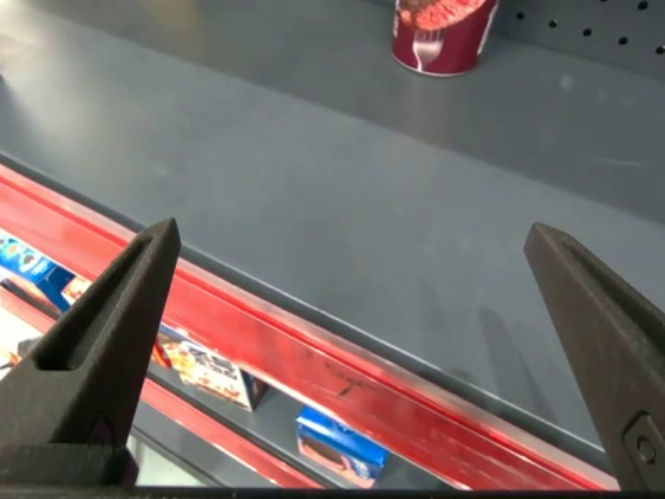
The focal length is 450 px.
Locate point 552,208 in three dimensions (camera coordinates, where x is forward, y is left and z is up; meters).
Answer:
(0.291, -0.140, 0.026)

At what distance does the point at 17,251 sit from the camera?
2.061 ft

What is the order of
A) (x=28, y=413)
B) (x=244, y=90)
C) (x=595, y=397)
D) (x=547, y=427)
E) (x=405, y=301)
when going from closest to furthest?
(x=28, y=413)
(x=595, y=397)
(x=547, y=427)
(x=405, y=301)
(x=244, y=90)

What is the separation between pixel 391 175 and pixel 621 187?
0.154m

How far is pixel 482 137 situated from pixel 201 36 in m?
0.256

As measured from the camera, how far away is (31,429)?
6.5cm

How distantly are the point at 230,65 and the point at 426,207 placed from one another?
0.205 metres

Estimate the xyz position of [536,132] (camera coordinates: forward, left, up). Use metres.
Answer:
(0.336, -0.150, 0.087)

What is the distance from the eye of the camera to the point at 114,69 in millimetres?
358

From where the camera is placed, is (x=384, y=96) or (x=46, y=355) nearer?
(x=46, y=355)

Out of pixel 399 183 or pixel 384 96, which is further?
pixel 384 96

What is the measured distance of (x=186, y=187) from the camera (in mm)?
286

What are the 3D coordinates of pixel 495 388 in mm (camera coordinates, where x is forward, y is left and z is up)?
(217, -77, -66)

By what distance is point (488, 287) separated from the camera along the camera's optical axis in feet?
0.830

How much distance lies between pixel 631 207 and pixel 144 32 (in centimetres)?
40.5

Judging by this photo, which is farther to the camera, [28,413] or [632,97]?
[632,97]

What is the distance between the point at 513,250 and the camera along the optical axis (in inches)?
10.60

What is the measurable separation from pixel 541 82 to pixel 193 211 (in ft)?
0.976

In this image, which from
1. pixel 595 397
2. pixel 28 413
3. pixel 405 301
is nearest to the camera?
pixel 28 413

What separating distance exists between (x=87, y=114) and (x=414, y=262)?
0.256m

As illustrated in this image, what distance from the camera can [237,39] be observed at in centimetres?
39.3

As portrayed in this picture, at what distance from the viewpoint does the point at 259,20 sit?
0.414m

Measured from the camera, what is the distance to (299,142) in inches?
12.47
